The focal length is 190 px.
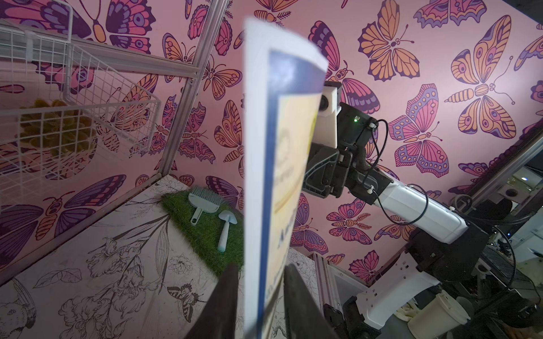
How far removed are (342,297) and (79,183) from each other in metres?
0.873

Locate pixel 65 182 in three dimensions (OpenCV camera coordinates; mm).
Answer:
(-416, 32, 402)

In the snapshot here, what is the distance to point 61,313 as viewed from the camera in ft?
1.132

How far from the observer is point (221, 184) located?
79.8 cm

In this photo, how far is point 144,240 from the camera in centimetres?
52.3

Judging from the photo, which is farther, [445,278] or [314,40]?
[314,40]

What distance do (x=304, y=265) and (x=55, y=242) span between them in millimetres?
739

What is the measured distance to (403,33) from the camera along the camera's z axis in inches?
21.64

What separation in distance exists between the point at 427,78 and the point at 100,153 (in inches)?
36.14

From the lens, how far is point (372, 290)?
0.494 m

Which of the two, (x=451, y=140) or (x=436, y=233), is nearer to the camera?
(x=436, y=233)

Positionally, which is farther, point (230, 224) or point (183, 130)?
point (183, 130)

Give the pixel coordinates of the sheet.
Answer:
(273, 164)

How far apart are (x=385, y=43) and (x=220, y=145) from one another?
0.618m

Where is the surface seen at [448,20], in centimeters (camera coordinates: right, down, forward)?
(51.3, -37.8, 52.5)

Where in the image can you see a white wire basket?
(73, 102)

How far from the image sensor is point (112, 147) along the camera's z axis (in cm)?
48.1

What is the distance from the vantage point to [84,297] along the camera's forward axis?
37.7 cm

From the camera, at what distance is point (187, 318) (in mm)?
431
